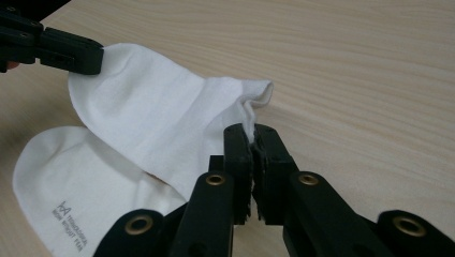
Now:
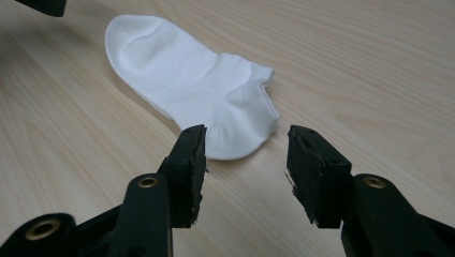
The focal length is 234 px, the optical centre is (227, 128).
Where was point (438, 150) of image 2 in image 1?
out of view
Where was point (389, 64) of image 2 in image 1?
[403, 100]
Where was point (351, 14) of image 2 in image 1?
[342, 36]
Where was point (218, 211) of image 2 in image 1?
out of view
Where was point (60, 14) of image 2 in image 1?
moved
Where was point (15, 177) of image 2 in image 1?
out of view
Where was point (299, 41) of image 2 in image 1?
[283, 87]
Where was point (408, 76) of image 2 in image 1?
[434, 113]
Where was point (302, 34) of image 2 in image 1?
[285, 77]
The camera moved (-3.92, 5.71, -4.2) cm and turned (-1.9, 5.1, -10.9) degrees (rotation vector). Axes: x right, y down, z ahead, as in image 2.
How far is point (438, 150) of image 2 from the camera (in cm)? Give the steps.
Match in image 1: out of view, so can't triangulate
Depth ≈ 17.0 cm
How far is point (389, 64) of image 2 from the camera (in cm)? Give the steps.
Match in image 1: (403, 100)
Lens distortion: small
With the camera's turn undone = (403, 100) rotated by (1.9, -5.1, 10.9) degrees = (375, 124)
Parallax in y = 124 − 64 = 60 px
Pixels from centre = 124 − 128 = -4 px
Depth = (focal length × move down − pixels from centre × move ahead) ÷ parallax = (234 × 5.71 − (-4) × (-4.2)) ÷ 60 = (1336.14 − 16.8) ÷ 60 = 1319.34 ÷ 60 = 22.0 cm
